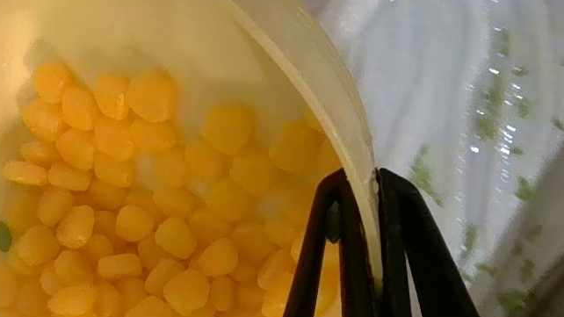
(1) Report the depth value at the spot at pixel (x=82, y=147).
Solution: Its depth is about 7.4 inches.
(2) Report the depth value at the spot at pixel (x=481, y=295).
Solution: Its depth is about 14.7 inches.
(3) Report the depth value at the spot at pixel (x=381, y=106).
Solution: Its depth is about 14.3 inches.
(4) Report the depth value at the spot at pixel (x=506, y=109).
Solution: Its depth is about 13.2 inches.
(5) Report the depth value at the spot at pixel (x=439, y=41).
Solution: Its depth is about 13.4 inches.
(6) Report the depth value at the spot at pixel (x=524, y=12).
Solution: Its depth is about 12.6 inches.
